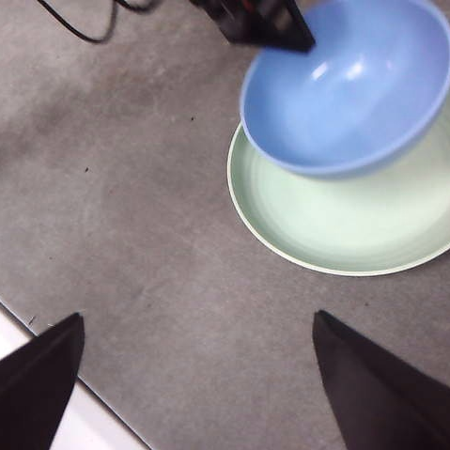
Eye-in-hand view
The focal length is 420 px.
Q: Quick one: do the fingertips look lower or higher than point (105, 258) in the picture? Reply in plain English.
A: The fingertips are lower in the picture.
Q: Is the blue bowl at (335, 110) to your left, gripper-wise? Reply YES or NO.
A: NO.
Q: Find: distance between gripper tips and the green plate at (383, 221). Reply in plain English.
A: 0.253 m.
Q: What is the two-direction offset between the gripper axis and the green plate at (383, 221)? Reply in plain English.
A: The gripper should go 0.143 m right and 0.045 m down.
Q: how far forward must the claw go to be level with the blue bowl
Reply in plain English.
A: Approximately 0.230 m.
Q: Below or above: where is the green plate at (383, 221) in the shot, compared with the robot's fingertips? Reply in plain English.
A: The green plate at (383, 221) appears above the robot's fingertips in the shot.
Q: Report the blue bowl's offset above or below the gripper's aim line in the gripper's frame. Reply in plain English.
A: I'd say 0.036 m up.
